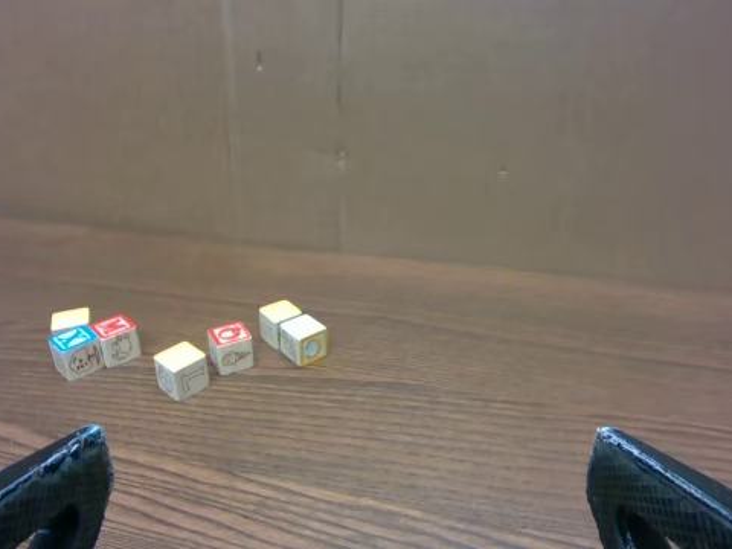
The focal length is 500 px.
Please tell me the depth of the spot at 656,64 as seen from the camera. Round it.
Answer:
The spot at 656,64 sits about 50 cm away.
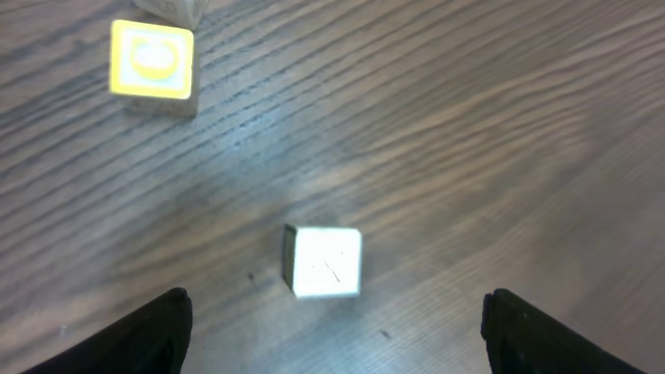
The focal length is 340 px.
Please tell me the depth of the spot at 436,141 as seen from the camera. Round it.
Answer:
The spot at 436,141 sits about 21 cm away.
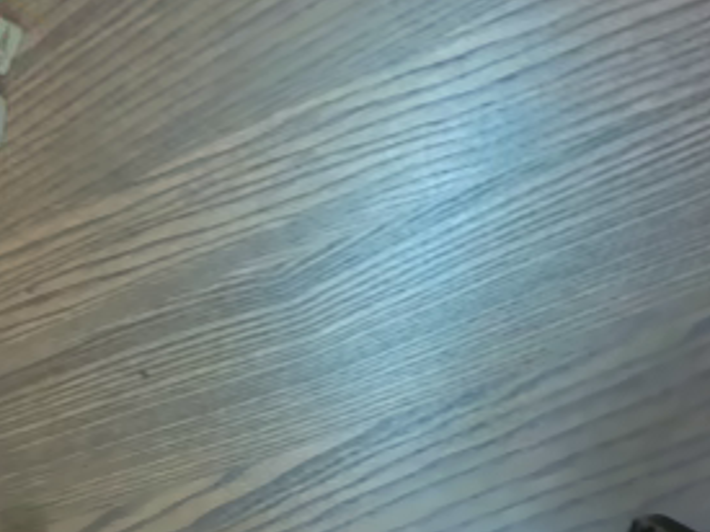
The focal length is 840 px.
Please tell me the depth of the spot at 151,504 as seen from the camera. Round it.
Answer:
The spot at 151,504 sits about 44 cm away.
